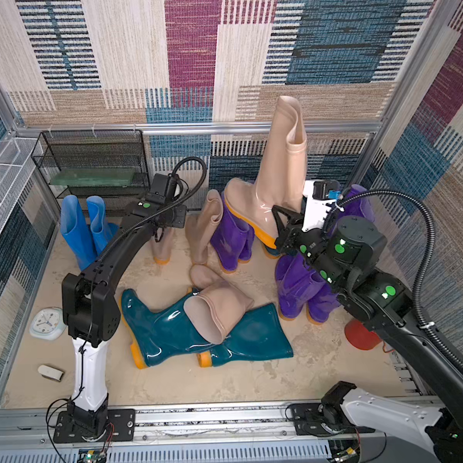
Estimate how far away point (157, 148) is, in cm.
104.2
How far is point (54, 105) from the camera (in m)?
0.902
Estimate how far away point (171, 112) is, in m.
0.933
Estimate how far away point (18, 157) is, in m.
0.927
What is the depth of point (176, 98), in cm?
90.0
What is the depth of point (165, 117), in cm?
95.3
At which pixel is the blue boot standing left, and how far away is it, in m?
(73, 227), 0.826 m
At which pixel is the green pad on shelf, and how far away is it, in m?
(65, 176), 0.997 m
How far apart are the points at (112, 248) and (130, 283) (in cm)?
47.8
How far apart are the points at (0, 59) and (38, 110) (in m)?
0.150
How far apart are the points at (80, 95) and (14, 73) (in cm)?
18.2
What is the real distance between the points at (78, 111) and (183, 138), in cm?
34.8
